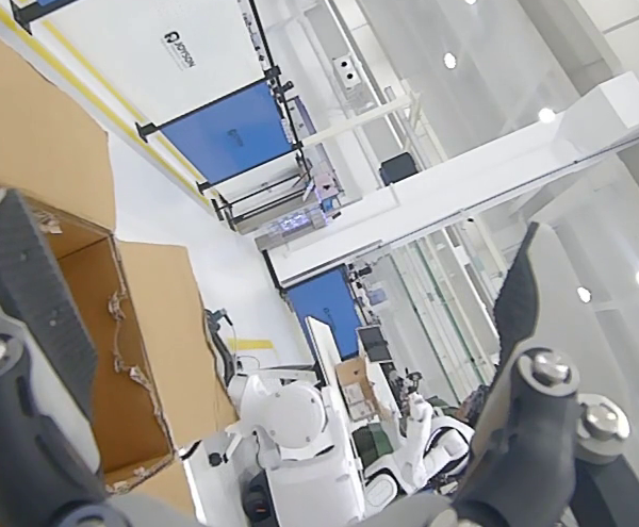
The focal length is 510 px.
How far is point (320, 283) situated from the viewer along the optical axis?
258.70 inches

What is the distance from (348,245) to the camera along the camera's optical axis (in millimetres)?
6313

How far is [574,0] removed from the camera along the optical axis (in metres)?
5.54

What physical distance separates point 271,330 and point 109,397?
4.95 metres

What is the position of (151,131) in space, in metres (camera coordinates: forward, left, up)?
(3.556, 1.216, 0.960)

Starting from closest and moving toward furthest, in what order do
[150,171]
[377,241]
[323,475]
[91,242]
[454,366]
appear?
1. [91,242]
2. [323,475]
3. [150,171]
4. [377,241]
5. [454,366]

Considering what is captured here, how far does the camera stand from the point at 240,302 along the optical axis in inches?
183.51

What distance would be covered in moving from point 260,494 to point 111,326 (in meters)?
2.59

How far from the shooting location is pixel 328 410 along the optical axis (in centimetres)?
66.4

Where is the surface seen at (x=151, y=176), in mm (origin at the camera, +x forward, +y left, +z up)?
(3704, 1253, 653)

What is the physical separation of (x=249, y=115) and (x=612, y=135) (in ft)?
13.24

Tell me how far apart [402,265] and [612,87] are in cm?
378.9

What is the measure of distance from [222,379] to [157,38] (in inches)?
105.20

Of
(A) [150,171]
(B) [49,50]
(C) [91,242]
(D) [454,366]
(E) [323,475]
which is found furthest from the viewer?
(D) [454,366]

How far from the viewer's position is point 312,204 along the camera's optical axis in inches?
235.25

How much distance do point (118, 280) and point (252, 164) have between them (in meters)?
4.27

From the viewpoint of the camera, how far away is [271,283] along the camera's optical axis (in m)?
6.38

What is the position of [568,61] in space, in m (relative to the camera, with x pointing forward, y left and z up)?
(6.291, -3.112, 2.525)

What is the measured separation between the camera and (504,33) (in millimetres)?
6669

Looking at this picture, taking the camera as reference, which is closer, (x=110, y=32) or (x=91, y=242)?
(x=91, y=242)

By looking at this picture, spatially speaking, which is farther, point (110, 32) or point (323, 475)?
point (110, 32)

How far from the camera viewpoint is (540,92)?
6.67 meters

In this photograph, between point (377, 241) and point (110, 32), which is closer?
point (110, 32)
